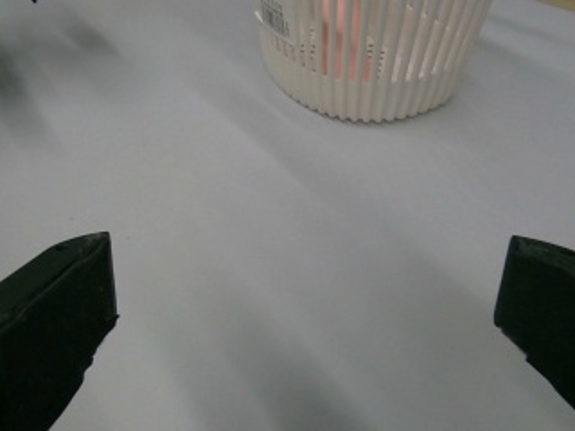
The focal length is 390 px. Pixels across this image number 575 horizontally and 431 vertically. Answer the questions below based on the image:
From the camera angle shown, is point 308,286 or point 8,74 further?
point 8,74

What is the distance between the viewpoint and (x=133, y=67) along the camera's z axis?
0.310m

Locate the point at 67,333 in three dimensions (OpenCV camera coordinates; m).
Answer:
(-0.039, 0.021, 0.067)

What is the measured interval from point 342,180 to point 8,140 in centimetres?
22.9

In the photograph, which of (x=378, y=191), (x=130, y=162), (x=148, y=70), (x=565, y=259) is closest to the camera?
(x=565, y=259)

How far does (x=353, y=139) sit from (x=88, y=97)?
0.200 metres

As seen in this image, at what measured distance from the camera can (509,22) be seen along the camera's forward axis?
32.0 centimetres

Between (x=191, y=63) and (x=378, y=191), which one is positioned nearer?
(x=378, y=191)

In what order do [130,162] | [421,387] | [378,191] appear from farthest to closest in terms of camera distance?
[130,162]
[378,191]
[421,387]

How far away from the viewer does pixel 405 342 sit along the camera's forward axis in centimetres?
16.4

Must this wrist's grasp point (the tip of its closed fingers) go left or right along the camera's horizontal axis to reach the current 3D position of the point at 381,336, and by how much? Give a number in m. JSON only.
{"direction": "right", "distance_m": 0.037}

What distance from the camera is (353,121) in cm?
25.3

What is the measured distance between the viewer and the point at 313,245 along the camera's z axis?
19.6 centimetres

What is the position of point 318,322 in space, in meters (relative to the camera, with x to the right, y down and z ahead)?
(0.013, 0.046, 0.170)

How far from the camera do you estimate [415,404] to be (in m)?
0.149

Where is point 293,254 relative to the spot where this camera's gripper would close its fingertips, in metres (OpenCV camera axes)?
(0.001, 0.012, 0.080)

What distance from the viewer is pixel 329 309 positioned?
0.174 meters

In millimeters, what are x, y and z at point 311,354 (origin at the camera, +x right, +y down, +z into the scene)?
(10, 57, 162)

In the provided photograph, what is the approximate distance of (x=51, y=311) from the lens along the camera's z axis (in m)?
0.063

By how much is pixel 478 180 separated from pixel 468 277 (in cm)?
6.3

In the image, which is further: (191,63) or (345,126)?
(191,63)

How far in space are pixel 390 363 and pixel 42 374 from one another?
0.431 ft

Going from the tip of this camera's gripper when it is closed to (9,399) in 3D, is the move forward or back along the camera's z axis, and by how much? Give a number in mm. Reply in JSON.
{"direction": "back", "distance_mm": 59}

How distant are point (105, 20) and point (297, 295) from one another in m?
0.345

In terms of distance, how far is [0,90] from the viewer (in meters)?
0.297

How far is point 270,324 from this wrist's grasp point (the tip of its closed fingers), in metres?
0.072

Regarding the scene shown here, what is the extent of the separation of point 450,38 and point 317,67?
0.236 ft
